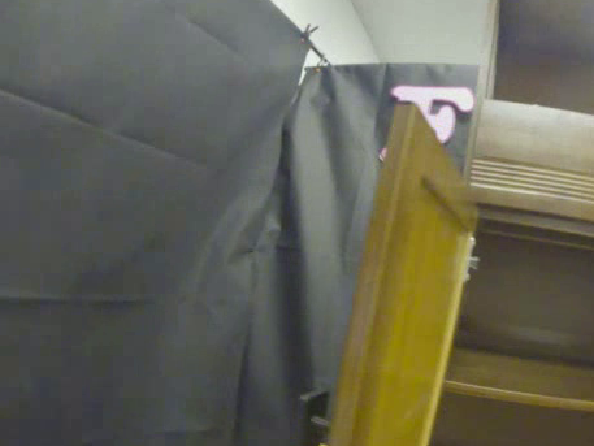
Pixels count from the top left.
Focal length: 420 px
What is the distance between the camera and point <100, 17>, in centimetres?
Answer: It's roughly 80.6 cm from the lens.
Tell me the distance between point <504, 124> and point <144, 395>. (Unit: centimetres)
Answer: 101.7 cm or so.
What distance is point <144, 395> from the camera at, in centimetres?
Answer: I'd estimate 92.7 cm.
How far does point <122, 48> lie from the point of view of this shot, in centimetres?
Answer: That's 88.7 cm.
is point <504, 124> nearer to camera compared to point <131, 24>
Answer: Yes
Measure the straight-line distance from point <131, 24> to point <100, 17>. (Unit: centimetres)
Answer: Roughly 10.2 cm in a straight line.
